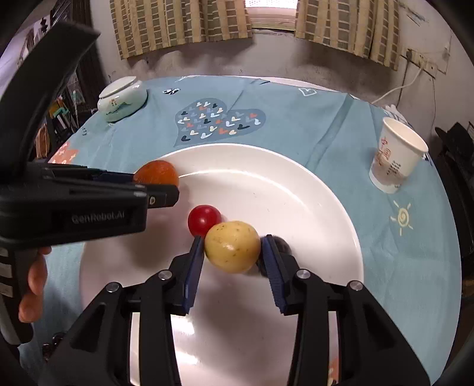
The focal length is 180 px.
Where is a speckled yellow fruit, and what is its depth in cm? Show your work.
Position in the image: (233, 243)
Opposite edges: (204, 247), (260, 247)
Apparent span = 260 − 204 = 56 px
Real span ≈ 3.5 cm
Distance from the camera = focal length × real span ÷ apparent span = 180 × 3.5 ÷ 56 = 11.2 cm
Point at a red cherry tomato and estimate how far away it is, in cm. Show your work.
Position in the image: (203, 217)
Opposite edges: (189, 231), (215, 208)
Apparent span = √((215 − 189)² + (231 − 208)²) = 35 px
Real span ≈ 3.0 cm
Distance from the camera = focal length × real span ÷ apparent span = 180 × 3.0 ÷ 35 = 15.4 cm
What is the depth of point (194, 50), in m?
0.752
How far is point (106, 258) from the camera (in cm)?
14.3
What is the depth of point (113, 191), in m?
0.066
